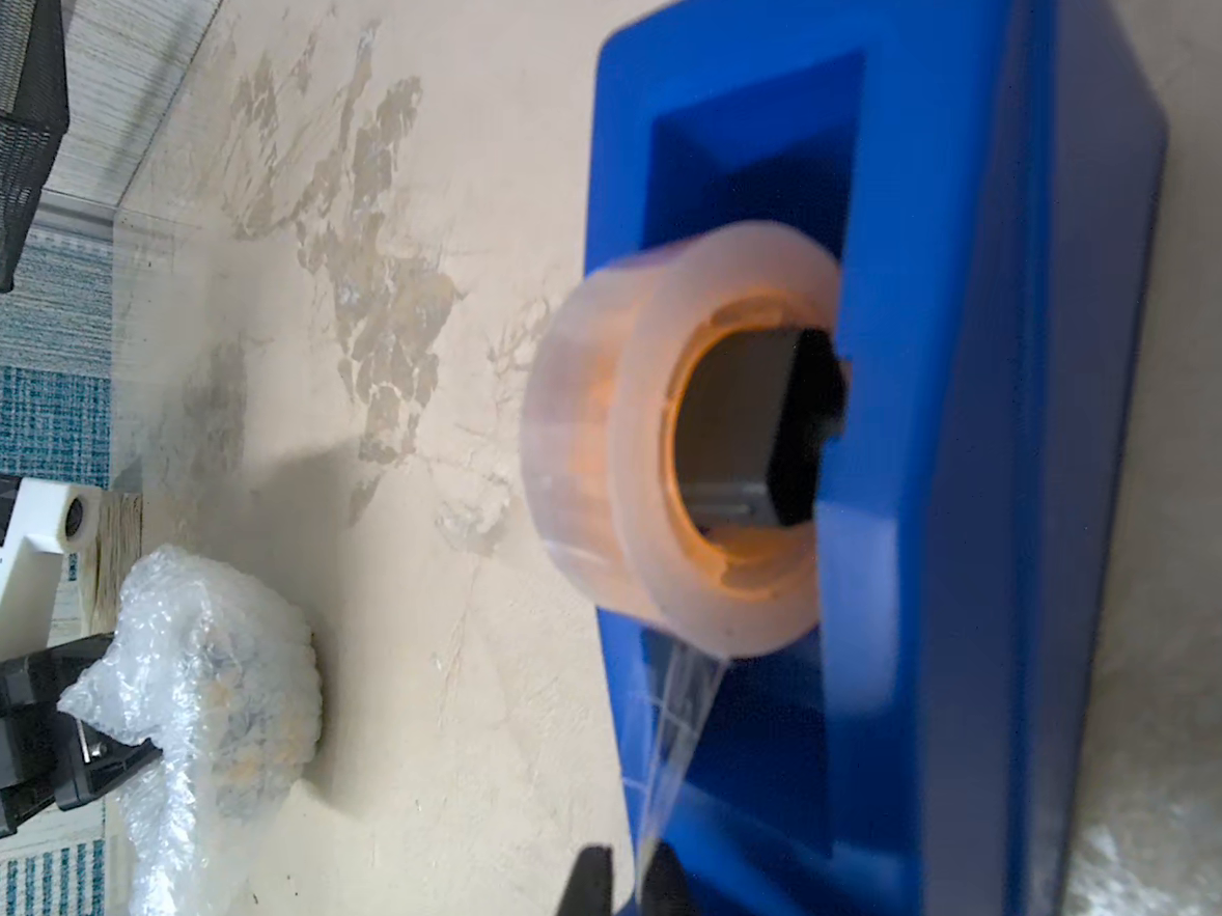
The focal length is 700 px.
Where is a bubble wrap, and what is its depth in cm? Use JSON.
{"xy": [202, 682], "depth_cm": 25.0}
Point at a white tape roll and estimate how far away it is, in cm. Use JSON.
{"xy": [728, 586], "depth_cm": 8.3}
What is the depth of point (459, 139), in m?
0.26
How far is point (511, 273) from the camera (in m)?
0.23
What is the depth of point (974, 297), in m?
0.07
